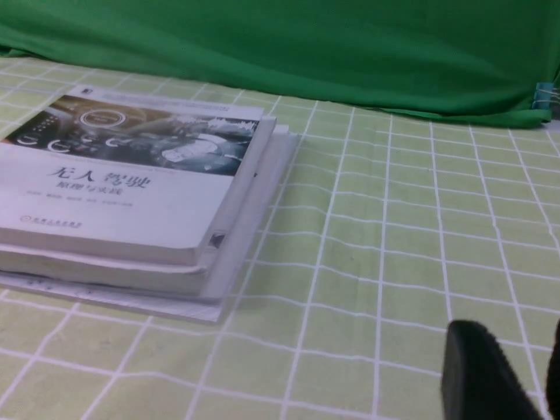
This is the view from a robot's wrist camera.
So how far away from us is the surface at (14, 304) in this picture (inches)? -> It's roughly 13.0 in from the lens.
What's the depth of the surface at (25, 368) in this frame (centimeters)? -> Maybe 28.8 cm.
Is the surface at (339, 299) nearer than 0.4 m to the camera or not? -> Yes.
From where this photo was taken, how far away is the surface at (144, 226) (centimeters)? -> That's 37.5 cm.
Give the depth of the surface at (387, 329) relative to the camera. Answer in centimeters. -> Roughly 31.3 cm from the viewpoint.
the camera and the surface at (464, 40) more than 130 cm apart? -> No.
